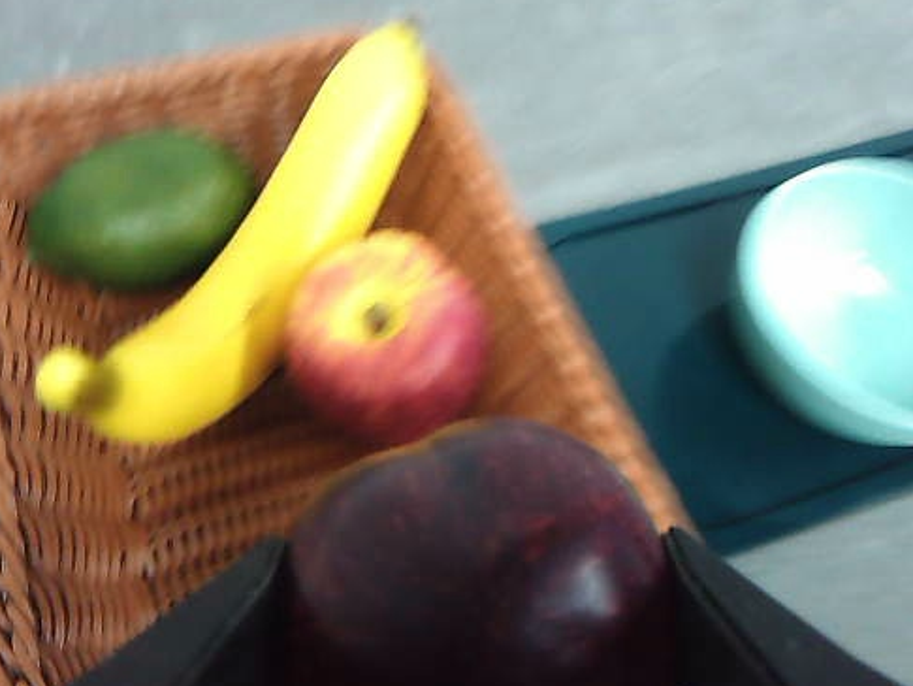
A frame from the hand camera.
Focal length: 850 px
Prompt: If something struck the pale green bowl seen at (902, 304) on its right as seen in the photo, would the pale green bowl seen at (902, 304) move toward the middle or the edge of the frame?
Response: The middle.

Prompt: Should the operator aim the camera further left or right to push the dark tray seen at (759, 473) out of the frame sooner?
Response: Left.

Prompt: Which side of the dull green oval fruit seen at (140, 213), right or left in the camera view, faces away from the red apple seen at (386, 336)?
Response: Left.

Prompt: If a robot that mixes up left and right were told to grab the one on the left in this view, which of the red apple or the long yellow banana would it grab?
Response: The red apple.

